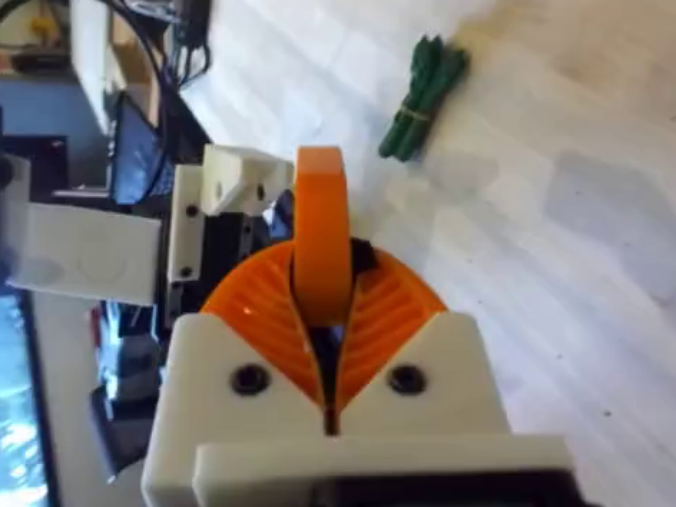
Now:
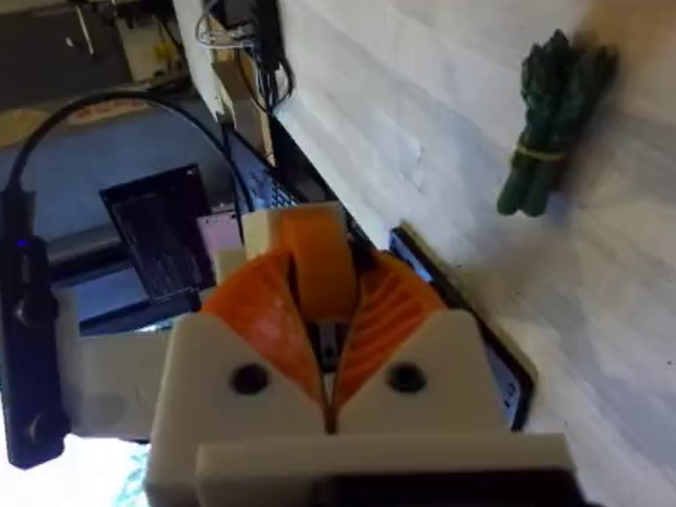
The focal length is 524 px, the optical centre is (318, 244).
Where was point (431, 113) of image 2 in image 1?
[336, 92]
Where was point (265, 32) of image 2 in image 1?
[194, 13]
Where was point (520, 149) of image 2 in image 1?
[402, 108]
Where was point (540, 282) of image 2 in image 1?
[395, 221]
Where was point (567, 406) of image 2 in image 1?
hidden
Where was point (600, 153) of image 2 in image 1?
[450, 121]
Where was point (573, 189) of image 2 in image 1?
[430, 146]
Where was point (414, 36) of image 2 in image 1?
[334, 31]
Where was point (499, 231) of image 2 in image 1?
[371, 184]
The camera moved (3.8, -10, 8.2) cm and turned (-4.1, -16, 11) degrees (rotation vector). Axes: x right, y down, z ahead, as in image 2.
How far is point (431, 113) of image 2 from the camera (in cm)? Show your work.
In image 1: (336, 92)
Lens distortion: small
Without the rotation = (336, 92) rotated by (4.1, 16, -11) degrees = (453, 28)
Parallax in y = 28 − 113 = -85 px
Pixels from centre = 28 − 244 = -216 px
Depth = (focal length × move down − pixels from centre × move ahead) / parallax = (524 × (-10) − (-216) × 8.2) / (-85) = (-5240 − (-1771.2)) / (-85) = -3468.8 / (-85) = 40.8 cm
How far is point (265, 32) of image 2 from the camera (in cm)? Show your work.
In image 1: (194, 13)
Lens distortion: small
Without the rotation = (194, 13) rotated by (4.1, 16, -11) degrees = (295, -9)
Parallax in y = -9 − 32 = -41 px
Pixels from centre = -9 − 244 = -253 px
Depth = (focal length × move down − pixels from centre × move ahead) / parallax = (524 × (-10) − (-253) × 8.2) / (-41) = (-5240 − (-2074.6)) / (-41) = -3165.4 / (-41) = 77.2 cm
